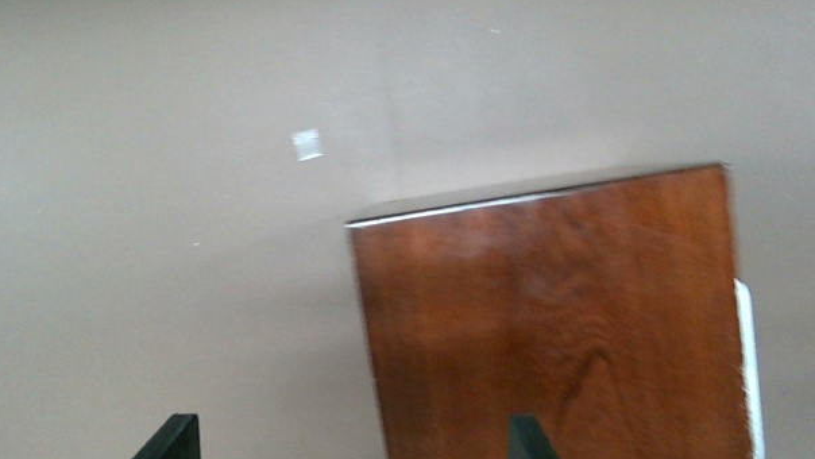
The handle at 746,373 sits 36cm from the camera.
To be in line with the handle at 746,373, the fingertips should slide 26cm right.
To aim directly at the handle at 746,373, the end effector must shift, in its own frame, down.
